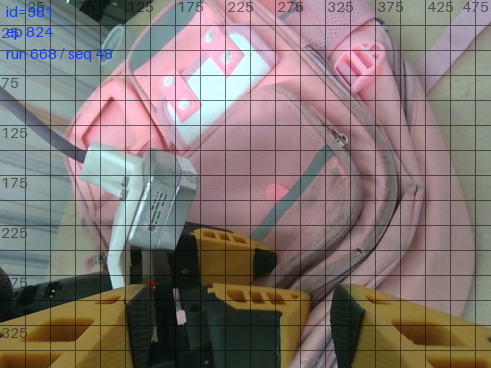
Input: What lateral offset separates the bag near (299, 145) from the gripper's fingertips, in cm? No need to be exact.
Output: It's 4 cm to the right.
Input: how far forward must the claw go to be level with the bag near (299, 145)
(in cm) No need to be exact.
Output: The bag near (299, 145) is 14 cm ahead.
